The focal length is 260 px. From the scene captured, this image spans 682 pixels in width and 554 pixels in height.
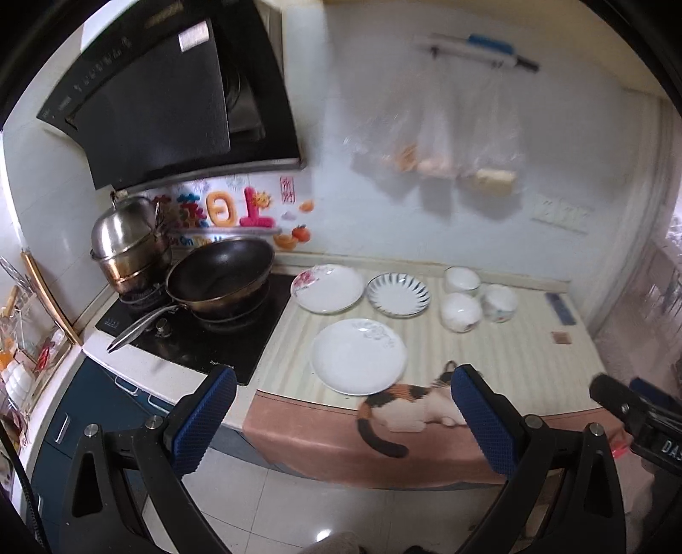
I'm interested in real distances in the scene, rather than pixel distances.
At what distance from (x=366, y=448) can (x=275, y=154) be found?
68.8 centimetres

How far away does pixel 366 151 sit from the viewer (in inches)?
21.95

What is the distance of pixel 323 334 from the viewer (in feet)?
2.064

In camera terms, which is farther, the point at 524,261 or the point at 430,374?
the point at 524,261

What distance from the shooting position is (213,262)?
2.387 ft

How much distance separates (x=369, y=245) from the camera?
2.667 feet

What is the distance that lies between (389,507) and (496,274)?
42.33 inches

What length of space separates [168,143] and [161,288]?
1.609 ft

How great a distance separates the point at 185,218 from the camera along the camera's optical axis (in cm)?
84.7

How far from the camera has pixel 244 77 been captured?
39.0 cm

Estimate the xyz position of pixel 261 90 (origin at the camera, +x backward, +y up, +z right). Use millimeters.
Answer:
(-417, 424, -173)

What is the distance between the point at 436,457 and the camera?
0.404m

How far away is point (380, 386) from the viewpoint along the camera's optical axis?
528 mm

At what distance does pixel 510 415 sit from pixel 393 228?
2.388 ft

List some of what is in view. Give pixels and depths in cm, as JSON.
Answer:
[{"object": "pink-flowered plate", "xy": [327, 288], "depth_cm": 79.4}, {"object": "steel pot", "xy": [126, 243], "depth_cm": 58.0}, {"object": "blue-striped plate", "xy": [399, 295], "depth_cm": 76.2}, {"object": "black wok", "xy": [220, 273], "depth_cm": 72.7}, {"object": "stove", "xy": [239, 345], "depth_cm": 62.1}, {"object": "white plate", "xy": [359, 356], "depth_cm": 59.8}]

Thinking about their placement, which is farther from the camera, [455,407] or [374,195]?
[374,195]

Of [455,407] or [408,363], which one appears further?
[408,363]

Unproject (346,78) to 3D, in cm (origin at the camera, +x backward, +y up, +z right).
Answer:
(-49.6, 52.7, 0.8)
